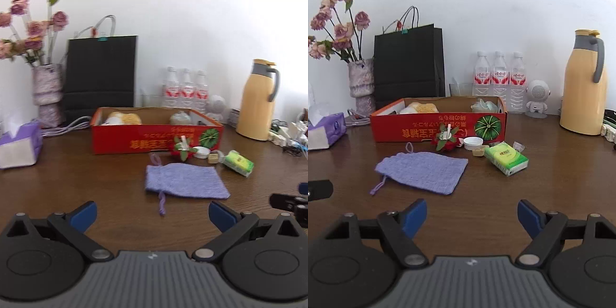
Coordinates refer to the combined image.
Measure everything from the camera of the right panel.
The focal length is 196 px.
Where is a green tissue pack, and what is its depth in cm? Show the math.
Position in the image: (506, 158)
Endpoints: (492, 145), (520, 170)
Apparent span = √((520 - 492)² + (170 - 145)²) = 38 px
Real span ≈ 6.7 cm
Distance = focal length · real span / apparent span = 196 · 6.7 / 38 = 34.6 cm
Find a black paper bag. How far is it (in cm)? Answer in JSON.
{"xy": [409, 64], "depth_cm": 58.5}
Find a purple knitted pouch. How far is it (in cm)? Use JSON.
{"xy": [422, 171], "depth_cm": 31.8}
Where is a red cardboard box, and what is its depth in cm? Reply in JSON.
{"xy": [420, 127], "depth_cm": 42.7}
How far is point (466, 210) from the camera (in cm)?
24.4
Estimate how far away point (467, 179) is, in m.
0.31
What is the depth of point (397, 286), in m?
0.04
